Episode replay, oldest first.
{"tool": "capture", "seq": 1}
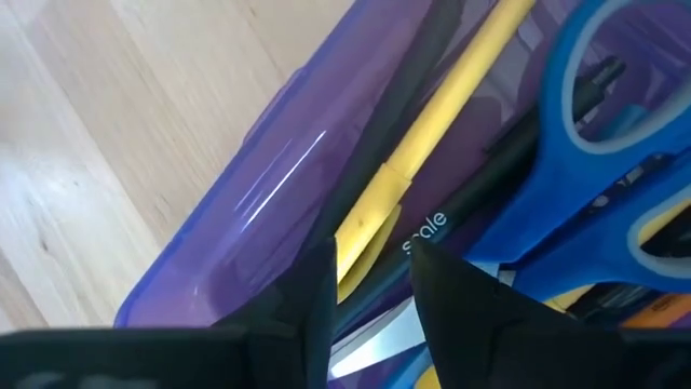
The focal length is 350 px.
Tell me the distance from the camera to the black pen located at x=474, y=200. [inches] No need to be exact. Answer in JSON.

{"answer_in": 4}

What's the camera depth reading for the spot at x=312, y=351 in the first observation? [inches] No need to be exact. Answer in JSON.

{"answer_in": 3}

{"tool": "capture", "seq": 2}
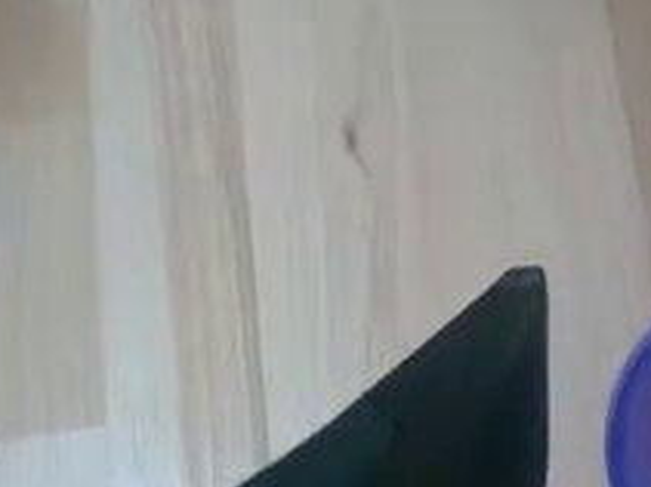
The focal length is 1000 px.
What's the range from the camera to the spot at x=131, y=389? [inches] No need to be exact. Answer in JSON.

{"answer_in": 10}

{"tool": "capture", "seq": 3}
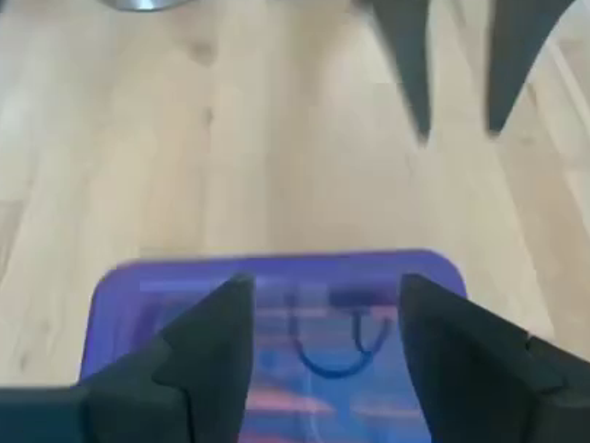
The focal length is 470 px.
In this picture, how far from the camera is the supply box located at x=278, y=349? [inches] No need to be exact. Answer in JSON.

{"answer_in": 12}

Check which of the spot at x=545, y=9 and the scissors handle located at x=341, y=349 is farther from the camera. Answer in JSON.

{"answer": "scissors handle located at x=341, y=349"}

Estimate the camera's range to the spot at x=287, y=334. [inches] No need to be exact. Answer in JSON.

{"answer_in": 12}

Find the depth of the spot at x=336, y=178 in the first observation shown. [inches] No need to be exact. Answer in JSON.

{"answer_in": 5}

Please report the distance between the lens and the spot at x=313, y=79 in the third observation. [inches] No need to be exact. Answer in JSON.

{"answer_in": 17}

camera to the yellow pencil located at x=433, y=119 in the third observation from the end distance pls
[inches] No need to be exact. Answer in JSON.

{"answer_in": 4}

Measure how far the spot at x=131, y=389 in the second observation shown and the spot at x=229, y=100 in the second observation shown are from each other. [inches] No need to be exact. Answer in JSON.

{"answer_in": 3}

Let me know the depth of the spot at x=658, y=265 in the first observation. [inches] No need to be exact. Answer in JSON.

{"answer_in": 4}

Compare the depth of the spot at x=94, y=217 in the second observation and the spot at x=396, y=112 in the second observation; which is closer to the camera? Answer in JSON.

{"answer": "spot at x=396, y=112 in the second observation"}

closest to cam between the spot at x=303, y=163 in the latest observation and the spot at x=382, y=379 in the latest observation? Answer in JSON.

{"answer": "spot at x=382, y=379 in the latest observation"}

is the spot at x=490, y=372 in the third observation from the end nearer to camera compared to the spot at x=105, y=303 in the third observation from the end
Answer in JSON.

{"answer": true}

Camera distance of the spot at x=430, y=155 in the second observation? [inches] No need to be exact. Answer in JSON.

{"answer_in": 9}

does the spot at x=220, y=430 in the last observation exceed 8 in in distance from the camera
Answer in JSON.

{"answer": false}

